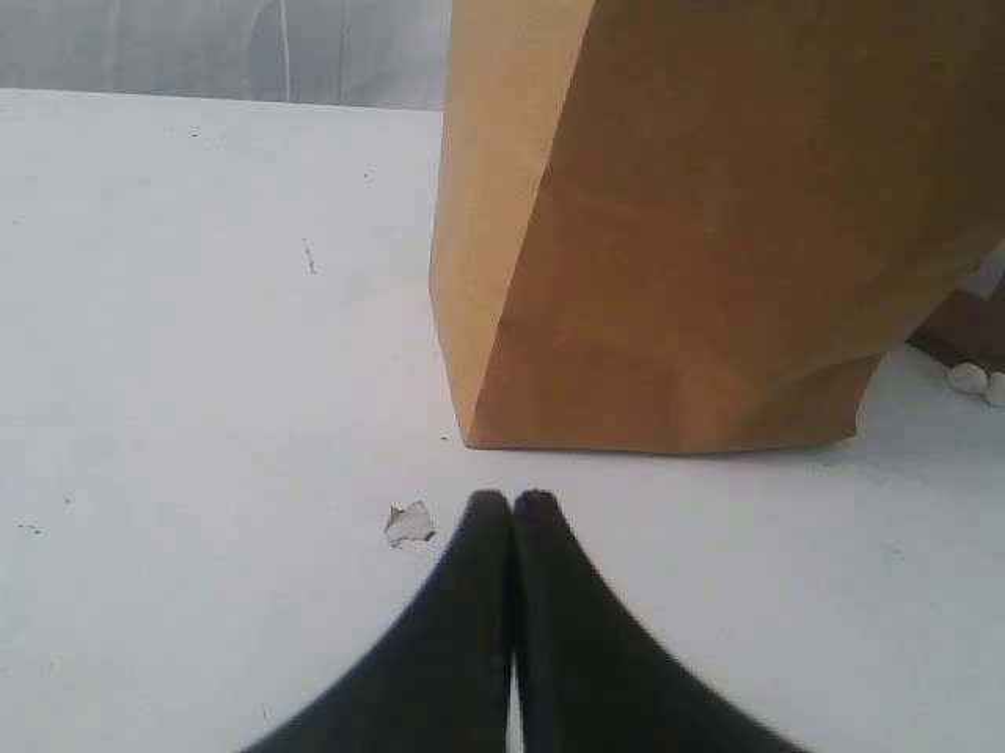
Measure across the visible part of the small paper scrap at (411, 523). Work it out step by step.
Real size: about 2.1 cm
Edges: (384, 529), (432, 519)
Size in the image = sqrt((432 - 384)^2 + (529 - 519)^2) = 49 px
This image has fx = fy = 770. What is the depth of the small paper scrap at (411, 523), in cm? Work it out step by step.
Depth = focal length * real size / size in the image = 770 * 2.1 / 49 = 33.0 cm
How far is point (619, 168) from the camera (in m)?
0.29
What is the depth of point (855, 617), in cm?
32.9
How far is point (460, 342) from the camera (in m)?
0.39
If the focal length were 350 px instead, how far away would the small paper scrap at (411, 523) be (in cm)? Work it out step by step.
Depth = focal length * real size / size in the image = 350 * 2.1 / 49 = 15.0 cm
